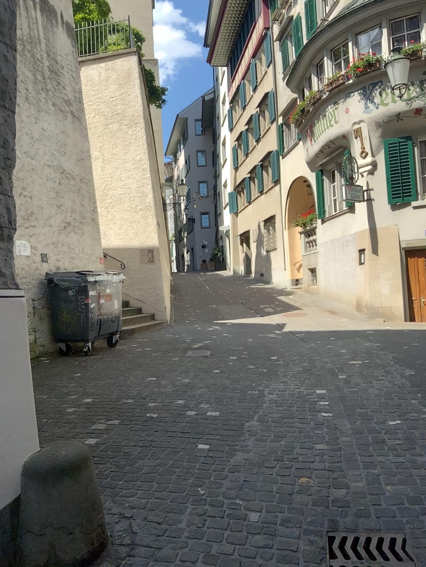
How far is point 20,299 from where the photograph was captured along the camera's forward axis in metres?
2.15

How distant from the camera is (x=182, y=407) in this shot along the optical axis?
4.39m

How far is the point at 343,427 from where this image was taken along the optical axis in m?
3.71

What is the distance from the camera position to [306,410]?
4.21 meters

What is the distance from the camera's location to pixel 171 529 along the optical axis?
234cm

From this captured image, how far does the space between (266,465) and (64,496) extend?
1431 mm

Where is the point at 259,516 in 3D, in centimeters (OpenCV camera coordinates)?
(24, 122, 245)

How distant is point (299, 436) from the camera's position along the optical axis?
11.7ft

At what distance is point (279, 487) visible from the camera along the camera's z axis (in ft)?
9.07

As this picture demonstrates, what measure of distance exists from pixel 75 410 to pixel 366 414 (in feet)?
8.47

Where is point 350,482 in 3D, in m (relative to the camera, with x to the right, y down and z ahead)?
(0.81, 1.19, 2.79)

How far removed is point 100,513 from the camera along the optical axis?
2.17 metres

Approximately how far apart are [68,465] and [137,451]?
1286 millimetres

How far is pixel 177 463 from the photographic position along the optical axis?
10.3 feet

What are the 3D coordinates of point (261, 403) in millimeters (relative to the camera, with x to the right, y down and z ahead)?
(454, 1150, 4477)
